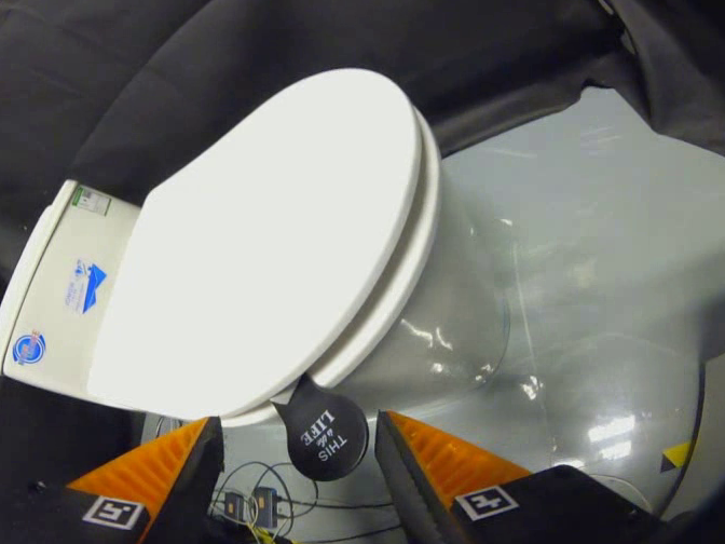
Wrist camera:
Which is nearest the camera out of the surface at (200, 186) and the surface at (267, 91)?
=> surface at (200, 186)
